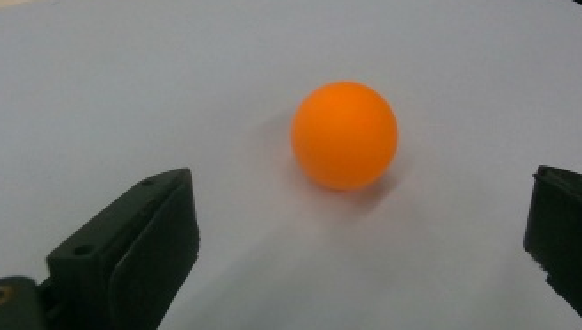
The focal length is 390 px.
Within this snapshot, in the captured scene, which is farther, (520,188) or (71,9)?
(71,9)

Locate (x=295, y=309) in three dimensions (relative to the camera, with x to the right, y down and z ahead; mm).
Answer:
(2, 46, 123)

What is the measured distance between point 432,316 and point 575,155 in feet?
0.39

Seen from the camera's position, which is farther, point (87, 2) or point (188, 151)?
point (87, 2)

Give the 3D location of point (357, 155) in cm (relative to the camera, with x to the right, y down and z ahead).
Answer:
(2.3, -0.3, 12.9)

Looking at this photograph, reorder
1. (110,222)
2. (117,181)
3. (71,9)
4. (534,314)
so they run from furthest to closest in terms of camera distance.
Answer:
1. (71,9)
2. (117,181)
3. (534,314)
4. (110,222)

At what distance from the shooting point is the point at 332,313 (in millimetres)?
123

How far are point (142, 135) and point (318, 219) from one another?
0.08m

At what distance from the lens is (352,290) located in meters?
0.13

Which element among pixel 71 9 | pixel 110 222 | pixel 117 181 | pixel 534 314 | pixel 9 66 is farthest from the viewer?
pixel 71 9

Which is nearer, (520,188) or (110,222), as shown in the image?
(110,222)

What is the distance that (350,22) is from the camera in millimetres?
227

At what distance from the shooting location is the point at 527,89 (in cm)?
20.3

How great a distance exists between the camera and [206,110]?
173 millimetres

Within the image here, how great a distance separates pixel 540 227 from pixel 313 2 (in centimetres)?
20.3

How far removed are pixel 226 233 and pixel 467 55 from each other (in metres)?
0.17

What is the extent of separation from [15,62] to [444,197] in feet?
0.64

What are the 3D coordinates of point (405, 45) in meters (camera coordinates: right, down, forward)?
(0.067, -0.070, 0.218)

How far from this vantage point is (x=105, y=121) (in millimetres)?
164

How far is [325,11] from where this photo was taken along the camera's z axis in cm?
23.1

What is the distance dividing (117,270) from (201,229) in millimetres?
73

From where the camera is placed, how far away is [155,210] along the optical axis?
7.8cm

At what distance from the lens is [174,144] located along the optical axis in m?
0.16
